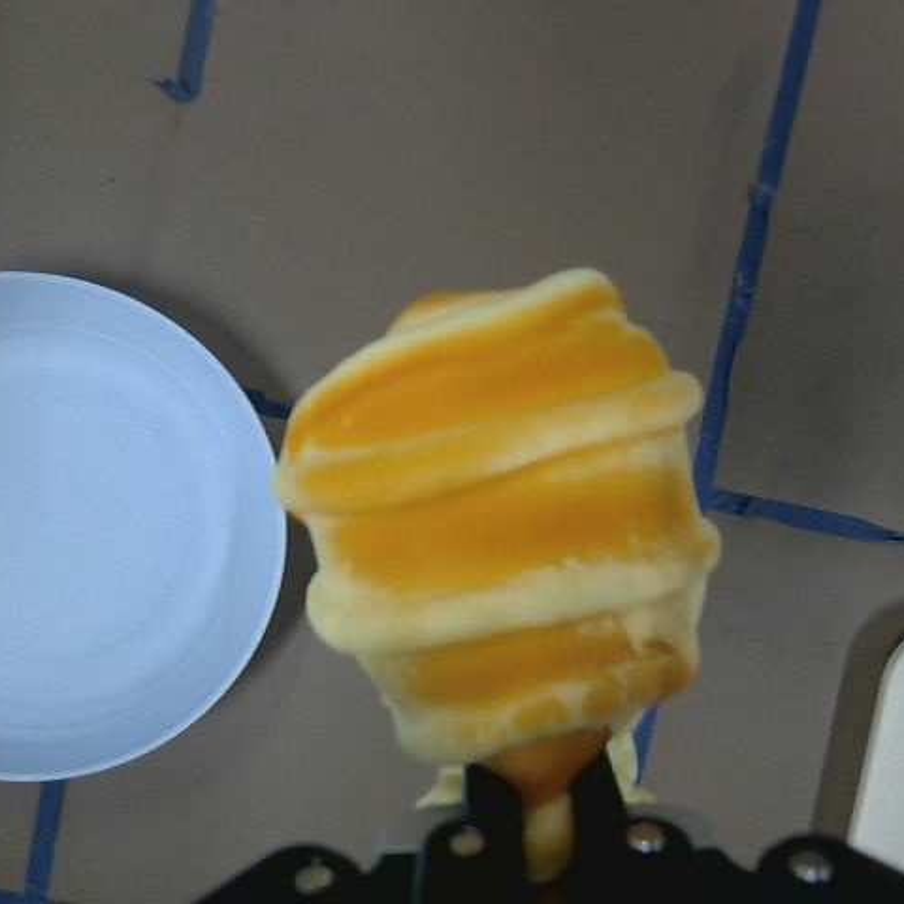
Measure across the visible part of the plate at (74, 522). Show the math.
Real size ≈ 19.9 cm
Edge pixels: (72, 279), (72, 774)
Size in the image = 774 - 279 = 495 px
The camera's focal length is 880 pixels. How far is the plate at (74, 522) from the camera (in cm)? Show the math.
Depth = focal length × real size / size in the image = 880 × 19.9 / 495 = 35.4 cm
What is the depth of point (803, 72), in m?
0.36
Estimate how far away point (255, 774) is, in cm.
38.7
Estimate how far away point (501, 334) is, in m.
0.13
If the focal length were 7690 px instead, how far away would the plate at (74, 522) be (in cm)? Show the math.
Depth = focal length × real size / size in the image = 7690 × 19.9 / 495 = 309.2 cm
